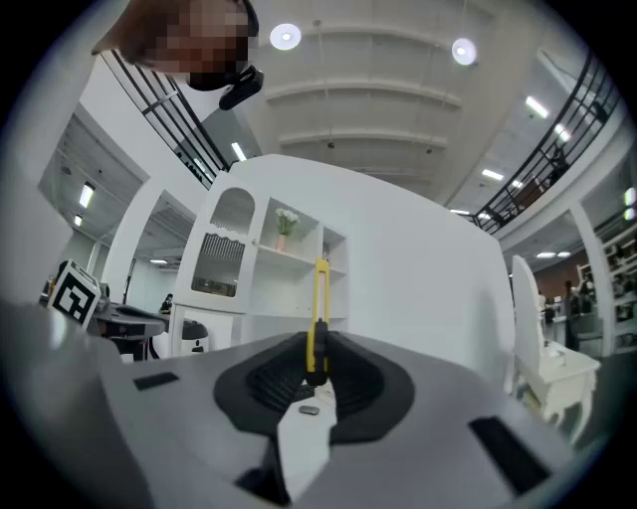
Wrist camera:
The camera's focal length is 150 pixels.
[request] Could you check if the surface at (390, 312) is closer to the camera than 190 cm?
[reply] yep
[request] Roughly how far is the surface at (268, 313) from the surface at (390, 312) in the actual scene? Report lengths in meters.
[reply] 0.947
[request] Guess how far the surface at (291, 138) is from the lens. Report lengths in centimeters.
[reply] 376.3
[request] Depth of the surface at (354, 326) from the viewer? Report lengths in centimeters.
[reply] 109.6
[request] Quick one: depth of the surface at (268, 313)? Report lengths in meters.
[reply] 0.665
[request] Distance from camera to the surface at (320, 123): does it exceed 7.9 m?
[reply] nope
